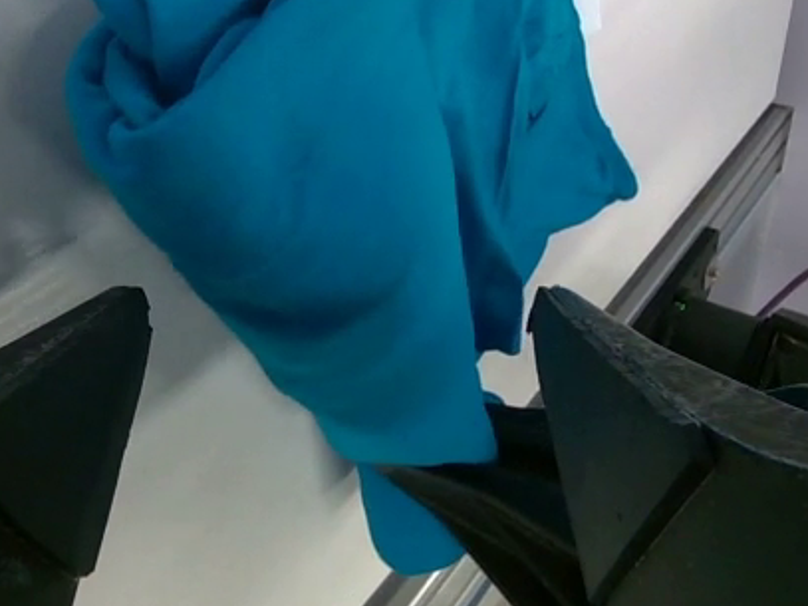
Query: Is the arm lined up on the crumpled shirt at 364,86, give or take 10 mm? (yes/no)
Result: no
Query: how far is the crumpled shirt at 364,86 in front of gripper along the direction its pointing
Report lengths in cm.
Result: 3.5 cm or so.
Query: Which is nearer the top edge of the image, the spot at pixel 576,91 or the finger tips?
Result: The spot at pixel 576,91 is closer to the top edge than the finger tips.
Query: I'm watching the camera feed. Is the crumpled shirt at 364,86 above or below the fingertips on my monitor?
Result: The crumpled shirt at 364,86 appears above the fingertips in the picture.
